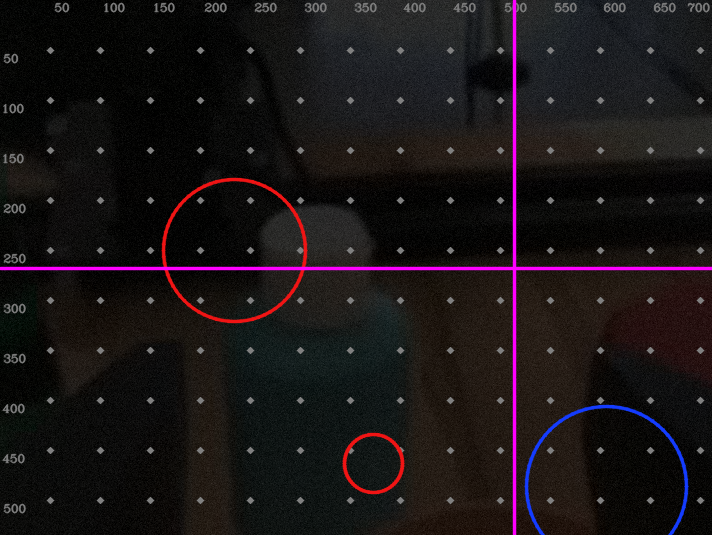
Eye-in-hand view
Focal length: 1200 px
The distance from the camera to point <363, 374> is 0.298 m.
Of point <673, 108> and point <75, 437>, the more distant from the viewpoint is point <673, 108>.
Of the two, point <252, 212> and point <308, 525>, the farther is point <252, 212>.
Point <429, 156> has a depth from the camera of 0.760 m.
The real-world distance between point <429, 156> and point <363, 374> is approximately 0.474 m.
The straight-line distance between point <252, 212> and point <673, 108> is 2.747 m.
